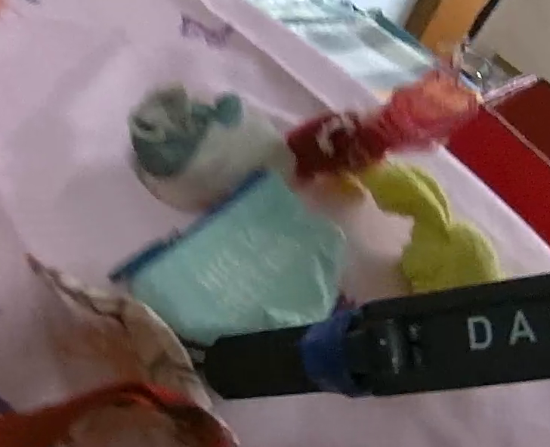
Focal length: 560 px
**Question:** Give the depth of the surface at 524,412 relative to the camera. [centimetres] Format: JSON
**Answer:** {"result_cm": 27}

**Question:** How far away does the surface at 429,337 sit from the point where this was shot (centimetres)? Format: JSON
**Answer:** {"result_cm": 10}

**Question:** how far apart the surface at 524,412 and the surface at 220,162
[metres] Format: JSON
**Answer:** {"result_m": 0.21}

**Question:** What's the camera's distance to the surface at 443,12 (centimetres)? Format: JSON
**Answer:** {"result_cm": 142}

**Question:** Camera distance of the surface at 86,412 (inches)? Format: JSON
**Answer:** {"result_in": 8}

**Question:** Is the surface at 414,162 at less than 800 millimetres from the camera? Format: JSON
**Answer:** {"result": true}

